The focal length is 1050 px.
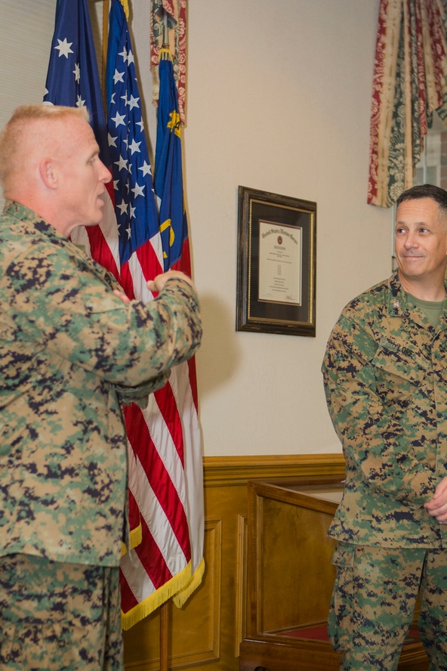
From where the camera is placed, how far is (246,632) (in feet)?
12.8

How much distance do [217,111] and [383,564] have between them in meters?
2.10

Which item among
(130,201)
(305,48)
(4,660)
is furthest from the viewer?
(305,48)

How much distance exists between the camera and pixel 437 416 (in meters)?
2.64

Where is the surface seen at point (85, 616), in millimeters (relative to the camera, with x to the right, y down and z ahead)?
(-262, 534, 1992)

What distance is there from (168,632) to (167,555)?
1.20 ft

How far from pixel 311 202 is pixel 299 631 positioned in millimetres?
1753

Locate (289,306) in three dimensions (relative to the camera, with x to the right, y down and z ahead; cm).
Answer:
(27, -12, 433)

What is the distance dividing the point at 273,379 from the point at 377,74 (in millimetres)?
1516

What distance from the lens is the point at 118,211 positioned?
3404 mm

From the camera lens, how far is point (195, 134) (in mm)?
3967

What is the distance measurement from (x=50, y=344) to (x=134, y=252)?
1.48 meters

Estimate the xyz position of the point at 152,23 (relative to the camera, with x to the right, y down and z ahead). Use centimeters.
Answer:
(-25, -109, 372)

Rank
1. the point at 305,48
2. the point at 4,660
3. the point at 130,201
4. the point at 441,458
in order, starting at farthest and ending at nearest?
the point at 305,48 → the point at 130,201 → the point at 441,458 → the point at 4,660

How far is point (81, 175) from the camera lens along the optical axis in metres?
2.11

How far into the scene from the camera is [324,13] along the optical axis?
4.56m

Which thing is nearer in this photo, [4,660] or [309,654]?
[4,660]

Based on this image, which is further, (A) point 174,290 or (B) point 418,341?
(B) point 418,341

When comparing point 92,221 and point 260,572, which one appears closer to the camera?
point 92,221

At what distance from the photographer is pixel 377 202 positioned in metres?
4.72

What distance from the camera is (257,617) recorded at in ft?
12.7

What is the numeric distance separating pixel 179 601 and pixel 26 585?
5.59 feet

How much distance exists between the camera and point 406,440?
261 cm
